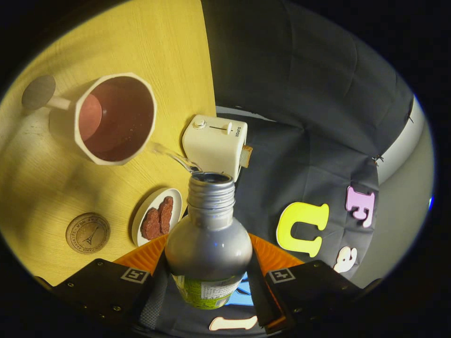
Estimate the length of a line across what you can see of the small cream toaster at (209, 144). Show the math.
Physical size ≈ 19.6 cm
Edge pixels: (181, 139), (248, 152)
Size in the image = √((248 − 181)² + (152 − 139)²) = 68 px
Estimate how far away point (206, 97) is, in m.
0.505
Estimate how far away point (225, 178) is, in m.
0.098
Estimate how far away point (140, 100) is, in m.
0.123
